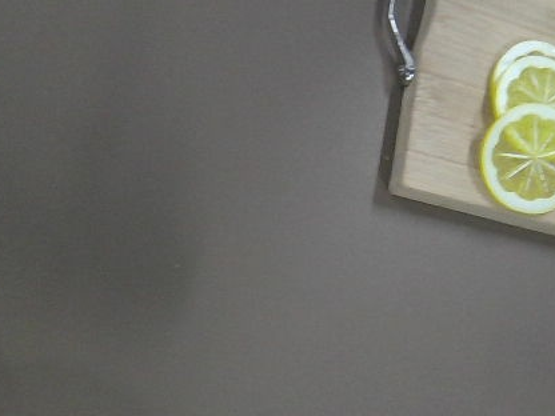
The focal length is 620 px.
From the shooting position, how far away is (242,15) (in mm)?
332

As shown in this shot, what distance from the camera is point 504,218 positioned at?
1.075 feet

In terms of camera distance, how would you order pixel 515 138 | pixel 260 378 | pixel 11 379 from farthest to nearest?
pixel 515 138 → pixel 260 378 → pixel 11 379

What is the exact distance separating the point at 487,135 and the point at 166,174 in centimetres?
16.4

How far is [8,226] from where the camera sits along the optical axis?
0.931ft

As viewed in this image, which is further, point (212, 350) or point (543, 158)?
point (543, 158)

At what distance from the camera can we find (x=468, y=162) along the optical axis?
324mm

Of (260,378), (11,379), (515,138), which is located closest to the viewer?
(11,379)

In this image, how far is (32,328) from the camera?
27.6 centimetres

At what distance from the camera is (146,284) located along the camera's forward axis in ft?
0.955

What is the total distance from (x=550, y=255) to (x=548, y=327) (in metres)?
0.041

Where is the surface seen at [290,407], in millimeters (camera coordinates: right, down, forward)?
(6, 96, 293)

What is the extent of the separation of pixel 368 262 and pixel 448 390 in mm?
79

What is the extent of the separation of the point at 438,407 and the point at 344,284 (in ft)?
0.263

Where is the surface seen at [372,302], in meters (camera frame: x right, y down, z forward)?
(0.049, 0.048, 0.313)

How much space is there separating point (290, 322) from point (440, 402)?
90 mm

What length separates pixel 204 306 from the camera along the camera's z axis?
0.294m

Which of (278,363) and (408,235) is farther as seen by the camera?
(408,235)

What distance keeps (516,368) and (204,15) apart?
249 mm

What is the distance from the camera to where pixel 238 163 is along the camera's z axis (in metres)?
0.314

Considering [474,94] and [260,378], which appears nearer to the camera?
[260,378]

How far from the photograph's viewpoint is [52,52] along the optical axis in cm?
30.6

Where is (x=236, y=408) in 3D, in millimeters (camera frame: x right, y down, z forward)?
(-19, 94, 287)
